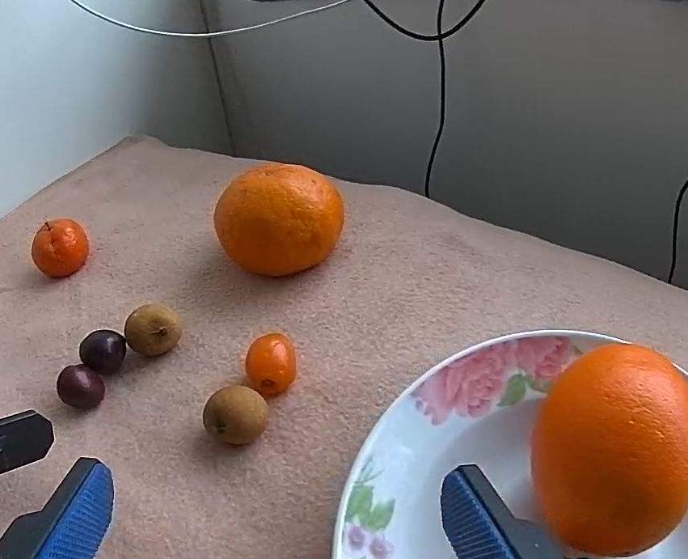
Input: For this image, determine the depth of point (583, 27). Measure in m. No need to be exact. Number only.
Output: 0.32
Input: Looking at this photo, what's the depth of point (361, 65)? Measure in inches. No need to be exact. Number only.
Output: 17
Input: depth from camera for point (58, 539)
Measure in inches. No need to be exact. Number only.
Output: 3
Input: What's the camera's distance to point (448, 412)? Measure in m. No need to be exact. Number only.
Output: 0.18
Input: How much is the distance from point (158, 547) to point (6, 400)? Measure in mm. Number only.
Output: 129
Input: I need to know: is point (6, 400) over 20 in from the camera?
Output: No
